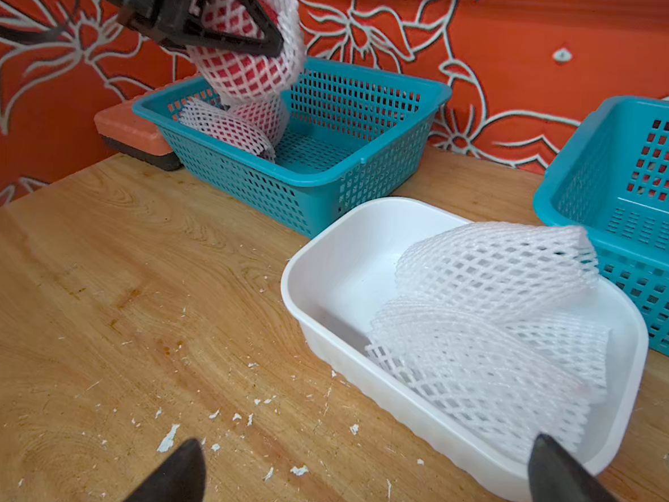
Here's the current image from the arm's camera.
Before grasping the netted apple near (248,67), does the gripper need to go left? (Y/N) Answer: Y
How far in the gripper's pointing direction does the netted apple near (248,67) lie beyond the fingertips? [cm] Answer: The forward distance from the fingertips along the tool axis to the netted apple near (248,67) is 27.4 cm.
To aim straight at the netted apple near (248,67), how far up or down in the tool frame should the gripper travel? [cm] Answer: In the end effector frame, the vertical misalignment between the approach axis and the netted apple near (248,67) is 6.6 cm up.
